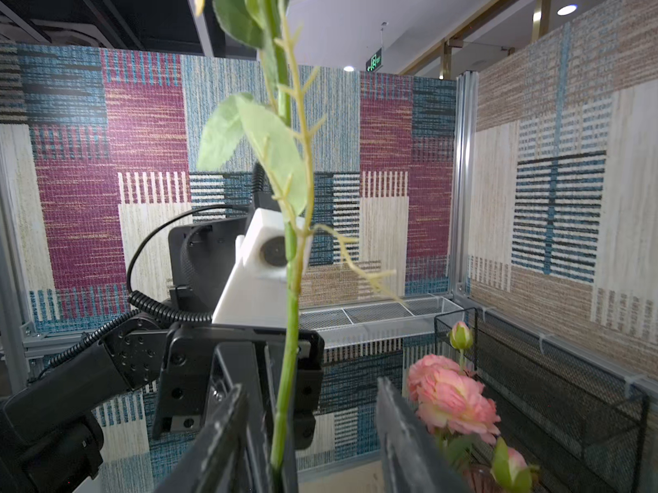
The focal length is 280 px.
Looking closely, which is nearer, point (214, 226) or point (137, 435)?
point (214, 226)

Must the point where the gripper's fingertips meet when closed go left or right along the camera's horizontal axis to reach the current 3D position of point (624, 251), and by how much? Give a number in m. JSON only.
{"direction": "right", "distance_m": 0.476}

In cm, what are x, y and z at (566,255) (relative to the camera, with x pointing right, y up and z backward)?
(44.7, -1.6, -55.4)

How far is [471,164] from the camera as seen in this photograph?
744 mm

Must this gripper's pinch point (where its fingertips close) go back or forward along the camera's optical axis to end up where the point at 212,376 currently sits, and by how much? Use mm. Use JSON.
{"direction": "forward", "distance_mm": 57}

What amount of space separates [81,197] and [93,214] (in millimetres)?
36

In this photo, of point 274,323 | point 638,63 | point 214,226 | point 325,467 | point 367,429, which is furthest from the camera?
point 367,429

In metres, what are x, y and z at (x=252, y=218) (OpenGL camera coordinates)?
(-0.046, 0.016, -0.163)

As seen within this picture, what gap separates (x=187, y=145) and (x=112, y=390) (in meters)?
0.47

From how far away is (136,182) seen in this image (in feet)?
1.79

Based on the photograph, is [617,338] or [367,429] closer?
[617,338]

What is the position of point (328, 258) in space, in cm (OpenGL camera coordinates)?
(-0.4, -2.8, -70.5)

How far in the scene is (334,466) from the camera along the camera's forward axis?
762 millimetres

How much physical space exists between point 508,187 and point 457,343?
44.0 centimetres

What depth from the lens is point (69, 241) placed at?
1.731ft

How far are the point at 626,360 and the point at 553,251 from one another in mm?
193

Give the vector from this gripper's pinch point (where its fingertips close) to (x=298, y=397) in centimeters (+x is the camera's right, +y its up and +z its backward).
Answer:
(-1.4, -4.6, -9.3)

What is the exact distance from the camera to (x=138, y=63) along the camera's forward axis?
51.7 centimetres

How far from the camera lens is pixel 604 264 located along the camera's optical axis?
49.9cm

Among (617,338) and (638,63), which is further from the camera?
(617,338)

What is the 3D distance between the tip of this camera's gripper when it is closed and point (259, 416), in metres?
0.04

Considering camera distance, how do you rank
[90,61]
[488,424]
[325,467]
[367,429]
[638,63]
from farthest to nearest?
1. [367,429]
2. [325,467]
3. [90,61]
4. [638,63]
5. [488,424]

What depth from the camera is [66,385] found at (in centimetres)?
22.9

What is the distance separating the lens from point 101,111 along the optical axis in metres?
0.51

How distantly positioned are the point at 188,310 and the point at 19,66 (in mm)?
610

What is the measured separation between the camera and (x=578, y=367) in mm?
520

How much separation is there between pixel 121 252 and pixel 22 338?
0.766 feet
